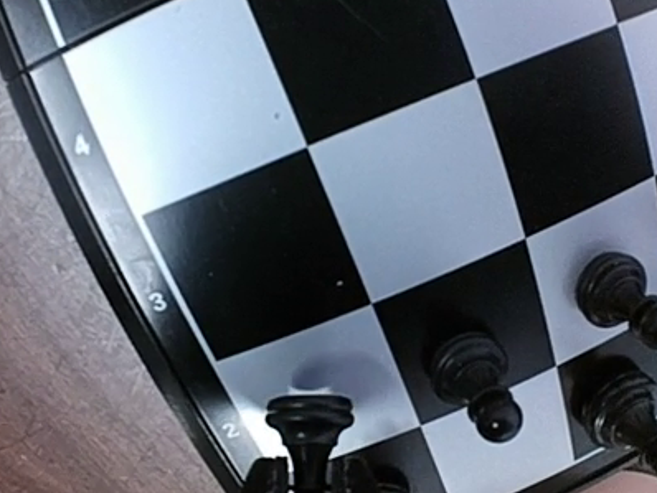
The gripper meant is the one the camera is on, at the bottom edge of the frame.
you're the gripper. is the black chessman seen at (x=613, y=281) less than 0.05 metres from your fingertips?
Answer: No.
How far must I translate sideways so my jaws align with the board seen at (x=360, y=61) (metres)? Tell me briefly.
Answer: It's 0.008 metres to the right.
by how far is the board above or below the gripper axis in the wrist cam image
(Unit: metres) Tell me briefly.
Answer: Estimate: 0.069 metres up.
